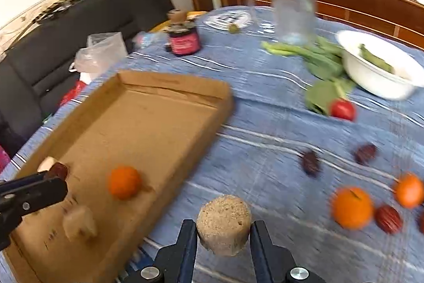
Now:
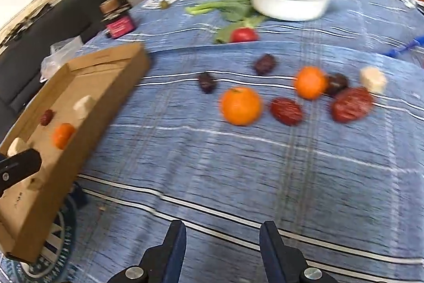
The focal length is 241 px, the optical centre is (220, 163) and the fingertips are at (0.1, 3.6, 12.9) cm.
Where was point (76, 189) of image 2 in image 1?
[143, 258]
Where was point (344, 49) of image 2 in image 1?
out of view
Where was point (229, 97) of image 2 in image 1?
[347, 199]
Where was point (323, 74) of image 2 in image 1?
[421, 184]
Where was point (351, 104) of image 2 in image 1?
out of view
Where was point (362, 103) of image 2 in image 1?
out of view
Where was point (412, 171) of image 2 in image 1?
out of view
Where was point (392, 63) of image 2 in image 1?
out of view
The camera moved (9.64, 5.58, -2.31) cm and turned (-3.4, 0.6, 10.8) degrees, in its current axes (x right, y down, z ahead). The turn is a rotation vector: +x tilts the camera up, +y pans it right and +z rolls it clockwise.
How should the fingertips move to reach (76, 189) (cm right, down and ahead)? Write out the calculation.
Match in image 1: (143, 258)
Lens distortion: too large to triangulate
Depth ≈ 21.8 cm
Right of the camera ≈ -15.0 cm
Down from the camera ≈ 2.7 cm
From the fingertips = (right, down, depth) - fingertips = (-15.0, 2.7, 21.8) - (0.1, 3.6, 12.9) = (-15.1, -0.9, 8.9) cm
Between the fingers? no
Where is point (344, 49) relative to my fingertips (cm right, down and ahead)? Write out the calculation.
Match in image 1: out of view, so can't triangulate
Depth ≈ 22.0 cm
Right of the camera ≈ 13.7 cm
Down from the camera ≈ -12.7 cm
From the fingertips = (right, down, depth) - fingertips = (13.7, -12.7, 22.0) - (0.1, 3.6, 12.9) = (13.6, -16.3, 9.1) cm
Between the fingers? no
